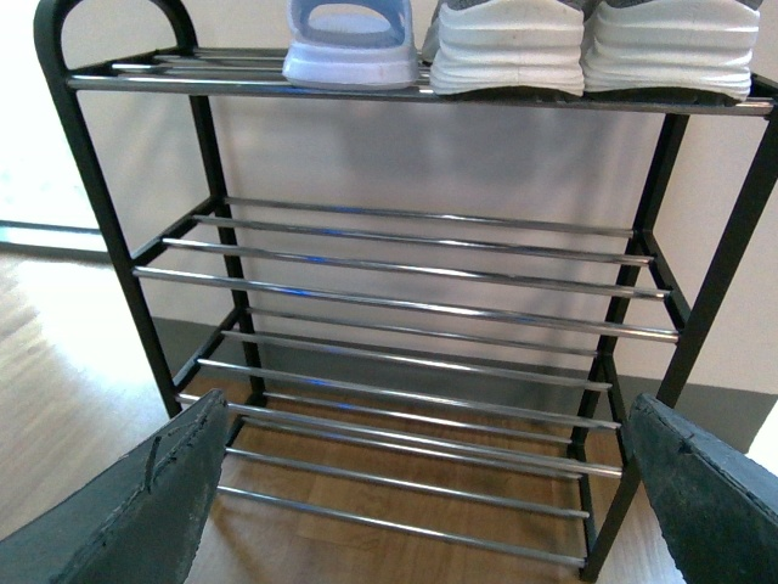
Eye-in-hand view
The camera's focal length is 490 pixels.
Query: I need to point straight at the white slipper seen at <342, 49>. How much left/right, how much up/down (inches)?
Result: 1.6 inches left and 2.1 inches up
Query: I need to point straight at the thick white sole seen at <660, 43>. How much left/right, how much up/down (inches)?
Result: 5.4 inches right and 2.3 inches up
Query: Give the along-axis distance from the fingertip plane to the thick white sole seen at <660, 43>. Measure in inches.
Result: 8.6 inches
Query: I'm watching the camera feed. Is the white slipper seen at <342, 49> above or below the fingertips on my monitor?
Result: above
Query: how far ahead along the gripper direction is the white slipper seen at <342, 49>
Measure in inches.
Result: 10.8 inches
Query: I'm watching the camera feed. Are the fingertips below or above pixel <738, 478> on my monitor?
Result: above
